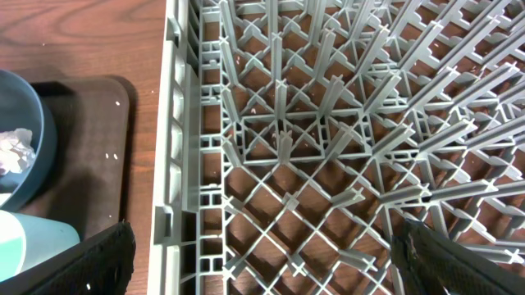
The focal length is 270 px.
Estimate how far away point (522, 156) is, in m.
0.297
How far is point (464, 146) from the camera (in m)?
0.296
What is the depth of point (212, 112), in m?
0.336
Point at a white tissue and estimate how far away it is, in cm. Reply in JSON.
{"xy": [17, 152], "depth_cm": 31.2}
